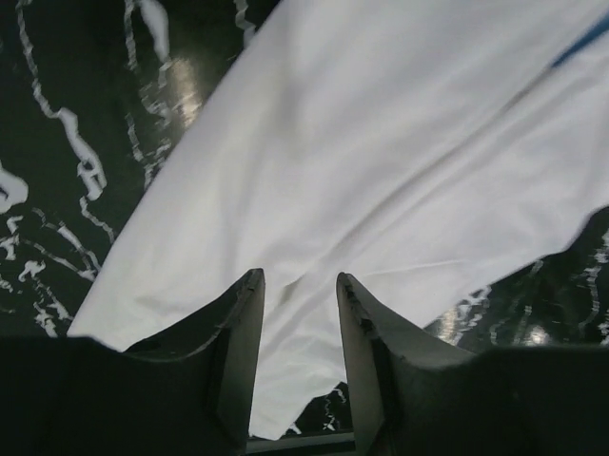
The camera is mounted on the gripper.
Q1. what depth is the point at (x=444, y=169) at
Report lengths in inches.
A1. 8.3 in.

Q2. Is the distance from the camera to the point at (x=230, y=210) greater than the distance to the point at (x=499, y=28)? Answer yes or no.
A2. Yes.

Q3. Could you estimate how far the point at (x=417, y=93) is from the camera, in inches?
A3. 7.7 in.

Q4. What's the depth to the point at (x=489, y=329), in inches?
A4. 12.1 in.

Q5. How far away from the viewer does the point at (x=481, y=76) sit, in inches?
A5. 7.5 in.

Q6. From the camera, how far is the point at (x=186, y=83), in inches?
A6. 7.4 in.

